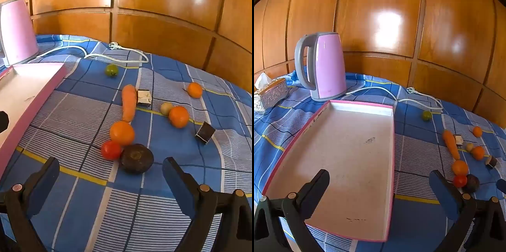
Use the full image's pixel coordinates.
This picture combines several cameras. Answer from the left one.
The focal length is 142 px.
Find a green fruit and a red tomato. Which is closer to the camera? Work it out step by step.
Green fruit: at (111, 70), depth ≈ 32.6 cm
Red tomato: at (111, 149), depth ≈ 17.0 cm
Compare the depths: 17.0 < 32.6
Closer: red tomato
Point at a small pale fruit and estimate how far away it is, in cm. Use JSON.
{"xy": [166, 108], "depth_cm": 24.7}
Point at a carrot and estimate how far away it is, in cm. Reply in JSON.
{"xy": [128, 102], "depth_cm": 24.6}
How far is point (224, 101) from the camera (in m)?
0.306
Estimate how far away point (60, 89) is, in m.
0.291
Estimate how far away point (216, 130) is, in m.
0.232
